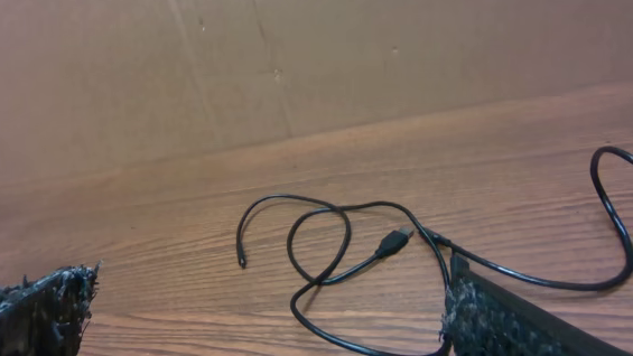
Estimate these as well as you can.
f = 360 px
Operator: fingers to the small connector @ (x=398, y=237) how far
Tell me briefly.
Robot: Roughly 0.287 m.
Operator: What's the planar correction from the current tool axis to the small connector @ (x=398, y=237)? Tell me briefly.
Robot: You'd move 0.121 m to the right and 0.149 m down.
